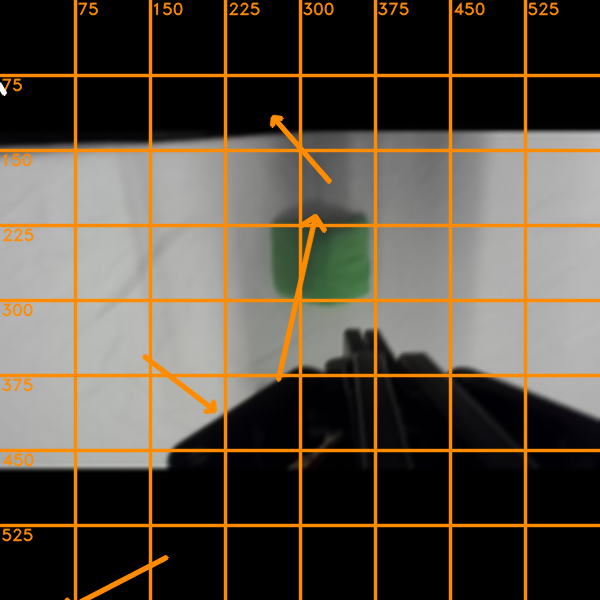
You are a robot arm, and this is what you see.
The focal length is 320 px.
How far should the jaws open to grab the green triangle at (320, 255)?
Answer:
approx. 9.9 centimeters
